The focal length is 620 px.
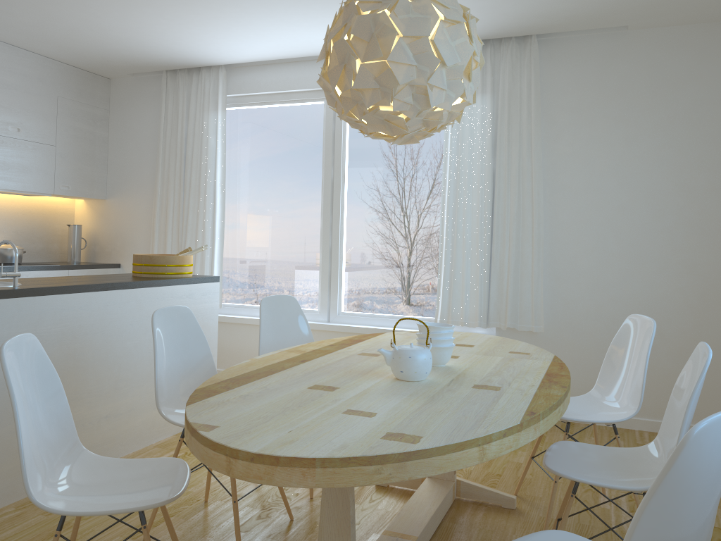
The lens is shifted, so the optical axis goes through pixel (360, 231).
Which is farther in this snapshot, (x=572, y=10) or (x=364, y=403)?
(x=572, y=10)

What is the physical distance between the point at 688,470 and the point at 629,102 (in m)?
3.65

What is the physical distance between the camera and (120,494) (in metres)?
1.80

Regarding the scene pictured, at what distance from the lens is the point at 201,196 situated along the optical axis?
213 inches

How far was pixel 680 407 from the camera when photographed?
2.10m

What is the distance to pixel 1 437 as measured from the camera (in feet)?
8.87

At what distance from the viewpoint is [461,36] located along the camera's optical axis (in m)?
2.24

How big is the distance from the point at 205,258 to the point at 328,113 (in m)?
1.62

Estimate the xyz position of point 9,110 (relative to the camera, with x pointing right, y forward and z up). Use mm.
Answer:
(-2789, 4951, 955)

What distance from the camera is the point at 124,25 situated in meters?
4.43

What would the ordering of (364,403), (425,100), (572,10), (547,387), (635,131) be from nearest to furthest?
(364,403), (547,387), (425,100), (572,10), (635,131)

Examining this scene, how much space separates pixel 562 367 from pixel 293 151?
3383mm

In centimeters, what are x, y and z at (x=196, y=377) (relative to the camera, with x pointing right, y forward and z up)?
(-72, 274, -64)

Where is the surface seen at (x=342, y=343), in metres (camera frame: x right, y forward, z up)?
(-0.08, 2.90, -0.52)

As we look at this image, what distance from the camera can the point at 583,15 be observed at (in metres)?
4.03

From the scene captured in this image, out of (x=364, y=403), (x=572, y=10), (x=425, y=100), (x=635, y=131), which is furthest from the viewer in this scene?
(x=635, y=131)

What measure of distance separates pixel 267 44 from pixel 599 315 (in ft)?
10.3

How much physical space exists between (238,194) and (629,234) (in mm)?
3184

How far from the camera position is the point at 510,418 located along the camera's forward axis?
1.69 metres

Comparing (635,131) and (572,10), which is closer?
(572,10)

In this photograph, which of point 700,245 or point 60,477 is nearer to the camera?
point 60,477

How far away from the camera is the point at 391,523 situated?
2.45 meters

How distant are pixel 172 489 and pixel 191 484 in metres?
1.36
